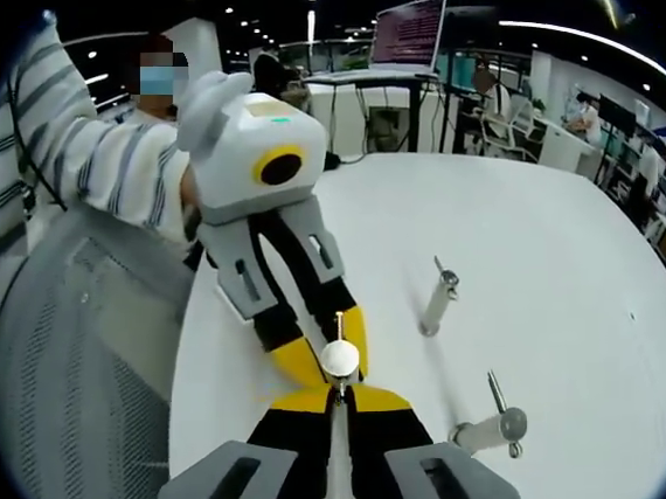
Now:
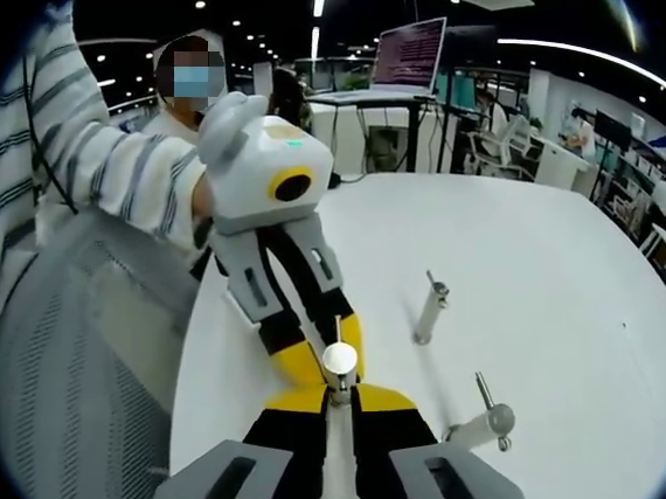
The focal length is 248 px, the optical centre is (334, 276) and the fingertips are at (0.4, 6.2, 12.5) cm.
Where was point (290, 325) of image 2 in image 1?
[286, 320]
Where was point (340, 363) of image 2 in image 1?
[340, 364]
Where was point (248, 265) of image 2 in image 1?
[239, 257]
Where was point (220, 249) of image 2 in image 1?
[207, 241]
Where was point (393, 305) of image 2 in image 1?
[398, 291]
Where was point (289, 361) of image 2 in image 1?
[285, 360]
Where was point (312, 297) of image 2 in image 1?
[311, 288]
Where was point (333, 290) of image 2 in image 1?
[333, 280]
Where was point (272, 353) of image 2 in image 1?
[269, 351]
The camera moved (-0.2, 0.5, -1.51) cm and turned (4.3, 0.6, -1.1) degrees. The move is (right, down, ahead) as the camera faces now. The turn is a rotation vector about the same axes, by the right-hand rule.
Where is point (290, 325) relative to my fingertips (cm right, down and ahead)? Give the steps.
In image 1: (286, 320)
Lens distortion: small
With the camera's turn undone = (286, 320) rotated by (-4.3, -0.6, 1.1) degrees = (281, 339)
Shift in y = 339 - 325 = 14 px
Pixels from centre = 339 - 276 = 63 px
Depth = (focal length × move down - pixels from centre × move ahead) / shift = (248 × 0.5 - 63 × (-1.51)) / 14 = (124 - (-95.13)) / 14 = 219.13 / 14 = 15.7 cm
Right of the camera = (x - centre x) × depth / focal length = (290 - 334) × 15.7 / 248 = -2.8 cm
Down from the camera = (y - centre y) × depth / focal length = (325 - 276) × 15.7 / 248 = 3.1 cm
From the fingertips = (right, down, depth) - fingertips = (-2.8, 3.1, 15.7) - (0.4, 6.2, 12.5) = (-3.2, -3.1, 3.2) cm
Between the fingers? no
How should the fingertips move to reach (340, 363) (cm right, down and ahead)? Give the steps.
In image 1: (340, 364)
Lens distortion: small
With the camera's turn undone = (340, 364) rotated by (-4.3, -0.6, 1.1) degrees = (336, 386)
Shift in y = 386 - 363 = 23 px
Pixels from centre = 386 - 276 = 110 px
Depth = (focal length × move down - pixels from centre × move ahead) / shift = (248 × 0.5 - 110 × (-1.51)) / 23 = (124 - (-166.1)) / 23 = 290.1 / 23 = 12.6 cm
Right of the camera ≈ 0.3 cm
Down from the camera ≈ 4.6 cm
From the fingertips = (right, down, depth) - fingertips = (0.3, 4.6, 12.6) - (0.4, 6.2, 12.5) = (-0.1, -1.6, 0.1) cm
Between the fingers? maybe
